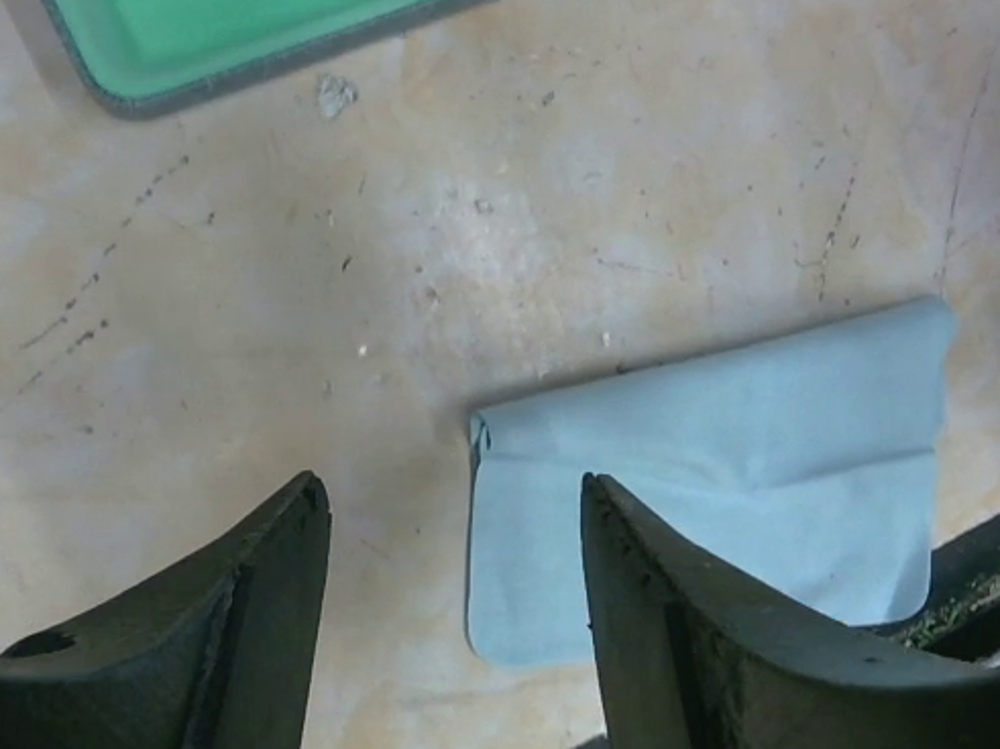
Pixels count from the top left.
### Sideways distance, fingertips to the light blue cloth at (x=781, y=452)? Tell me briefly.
Best guess: 85 mm right.

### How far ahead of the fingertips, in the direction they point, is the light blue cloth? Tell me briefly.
Approx. 40 mm.

